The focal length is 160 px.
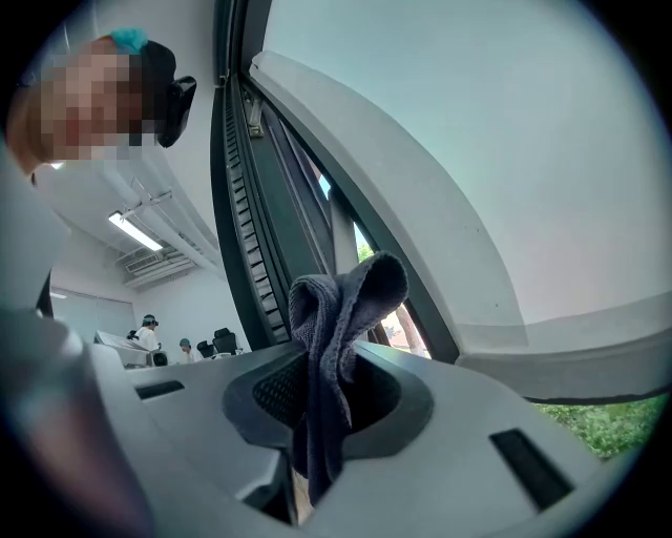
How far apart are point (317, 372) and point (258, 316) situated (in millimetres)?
96

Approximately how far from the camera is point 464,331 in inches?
6.27

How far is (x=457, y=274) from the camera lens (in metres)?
0.149

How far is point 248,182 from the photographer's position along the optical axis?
0.499 feet

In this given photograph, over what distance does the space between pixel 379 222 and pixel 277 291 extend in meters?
0.135

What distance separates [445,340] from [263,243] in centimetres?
24.2

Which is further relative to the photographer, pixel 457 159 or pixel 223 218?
pixel 223 218

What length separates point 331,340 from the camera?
82mm

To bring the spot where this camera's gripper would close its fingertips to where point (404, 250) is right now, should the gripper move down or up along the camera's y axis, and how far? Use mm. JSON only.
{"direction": "up", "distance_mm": 71}

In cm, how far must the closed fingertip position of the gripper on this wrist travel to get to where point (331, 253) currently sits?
12.2

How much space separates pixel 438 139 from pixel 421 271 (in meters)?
0.144

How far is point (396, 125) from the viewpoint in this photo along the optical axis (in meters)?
0.129

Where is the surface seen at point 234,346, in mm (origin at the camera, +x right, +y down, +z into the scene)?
(-1995, 1604, 2658)

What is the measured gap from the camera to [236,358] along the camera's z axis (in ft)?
0.219

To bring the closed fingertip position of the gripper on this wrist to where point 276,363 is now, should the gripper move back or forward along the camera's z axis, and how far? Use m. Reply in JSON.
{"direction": "back", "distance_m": 0.037}

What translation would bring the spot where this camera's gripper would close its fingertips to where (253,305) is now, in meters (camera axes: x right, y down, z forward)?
(-0.077, -0.012, 0.045)

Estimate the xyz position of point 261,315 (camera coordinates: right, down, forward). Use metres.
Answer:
(-0.065, 0.045, 0.131)

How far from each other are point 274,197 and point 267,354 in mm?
156

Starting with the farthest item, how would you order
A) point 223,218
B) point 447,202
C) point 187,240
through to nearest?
1. point 187,240
2. point 223,218
3. point 447,202

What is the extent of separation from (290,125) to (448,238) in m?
0.263

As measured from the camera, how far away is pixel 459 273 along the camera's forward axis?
147 mm

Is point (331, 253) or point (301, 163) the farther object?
point (301, 163)

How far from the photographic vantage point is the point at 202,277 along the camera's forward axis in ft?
9.852

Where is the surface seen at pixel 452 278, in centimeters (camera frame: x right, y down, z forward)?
(13.2, 1.5, 15.6)

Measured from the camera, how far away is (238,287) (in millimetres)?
153

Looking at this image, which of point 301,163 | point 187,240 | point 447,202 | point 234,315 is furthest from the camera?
point 234,315

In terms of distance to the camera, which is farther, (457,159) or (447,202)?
(447,202)
